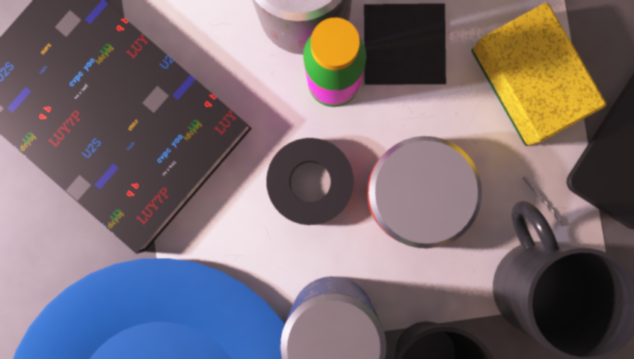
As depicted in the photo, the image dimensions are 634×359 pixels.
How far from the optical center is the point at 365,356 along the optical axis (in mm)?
432

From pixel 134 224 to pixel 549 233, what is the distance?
11.91 inches

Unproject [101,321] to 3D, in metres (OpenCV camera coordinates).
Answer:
(-0.169, 0.111, 0.548)

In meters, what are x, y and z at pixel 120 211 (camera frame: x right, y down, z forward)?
(-0.150, 0.024, 0.534)

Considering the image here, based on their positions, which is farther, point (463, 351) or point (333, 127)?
point (333, 127)

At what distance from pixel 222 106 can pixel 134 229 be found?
11.5 centimetres

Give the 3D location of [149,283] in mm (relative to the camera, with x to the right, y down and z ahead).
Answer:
(-131, 82, 546)

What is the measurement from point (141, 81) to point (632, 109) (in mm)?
383

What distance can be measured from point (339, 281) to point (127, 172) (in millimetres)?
182

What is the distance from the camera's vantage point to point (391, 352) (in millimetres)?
553

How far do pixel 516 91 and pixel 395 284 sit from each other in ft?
0.575

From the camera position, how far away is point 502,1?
0.562m

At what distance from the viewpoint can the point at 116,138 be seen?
1.761 feet

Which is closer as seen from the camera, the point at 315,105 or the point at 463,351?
the point at 463,351

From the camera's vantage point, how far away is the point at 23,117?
21.21 inches

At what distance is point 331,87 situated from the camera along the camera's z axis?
0.470m

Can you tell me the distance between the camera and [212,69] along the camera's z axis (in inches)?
22.22

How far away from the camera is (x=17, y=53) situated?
54.1 cm

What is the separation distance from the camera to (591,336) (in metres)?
0.494

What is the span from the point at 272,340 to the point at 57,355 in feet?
0.554
